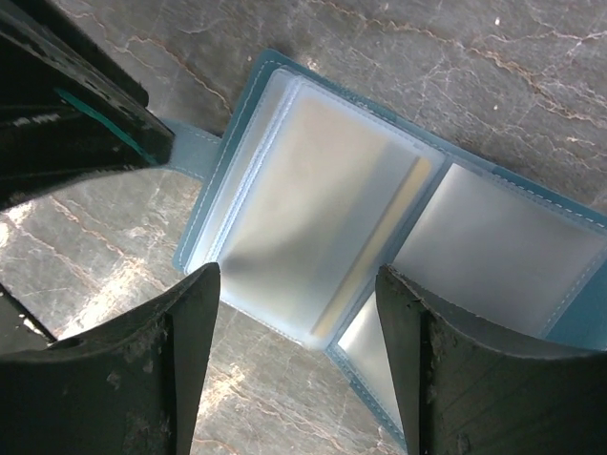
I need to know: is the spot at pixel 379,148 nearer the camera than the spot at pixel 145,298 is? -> Yes.
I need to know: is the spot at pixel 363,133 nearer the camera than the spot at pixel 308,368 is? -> Yes.
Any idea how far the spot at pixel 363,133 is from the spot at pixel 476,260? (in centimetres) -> 6.4 cm.
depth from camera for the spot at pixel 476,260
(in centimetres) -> 14.0 cm.
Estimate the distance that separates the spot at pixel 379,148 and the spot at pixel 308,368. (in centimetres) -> 10.7 cm.
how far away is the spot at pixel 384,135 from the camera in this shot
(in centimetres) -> 13.8 cm.
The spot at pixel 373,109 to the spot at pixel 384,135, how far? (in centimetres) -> 1.5 cm.
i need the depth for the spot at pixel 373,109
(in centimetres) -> 14.5 cm.
